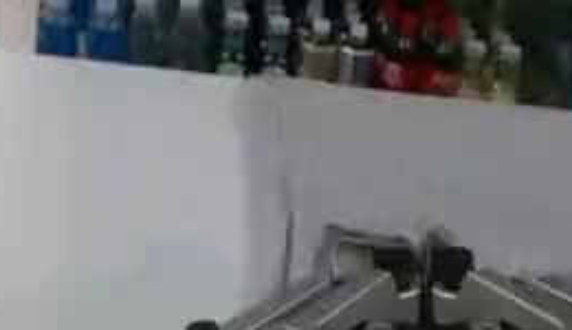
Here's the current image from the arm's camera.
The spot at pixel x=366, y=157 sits 42 cm from the camera.
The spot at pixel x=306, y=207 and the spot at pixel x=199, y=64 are 93 cm apart.
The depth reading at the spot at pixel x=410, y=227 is 36 cm.
